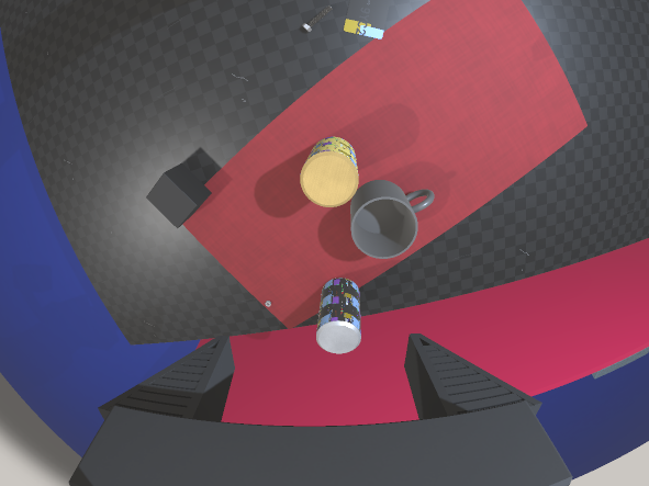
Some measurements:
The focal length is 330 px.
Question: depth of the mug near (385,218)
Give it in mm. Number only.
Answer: 503

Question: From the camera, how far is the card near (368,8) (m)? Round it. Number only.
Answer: 0.37

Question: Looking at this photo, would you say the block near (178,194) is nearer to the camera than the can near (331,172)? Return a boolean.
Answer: false

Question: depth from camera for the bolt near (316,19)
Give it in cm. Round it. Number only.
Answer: 37

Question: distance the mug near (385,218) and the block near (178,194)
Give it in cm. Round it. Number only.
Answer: 31

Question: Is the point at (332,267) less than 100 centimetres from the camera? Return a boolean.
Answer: true

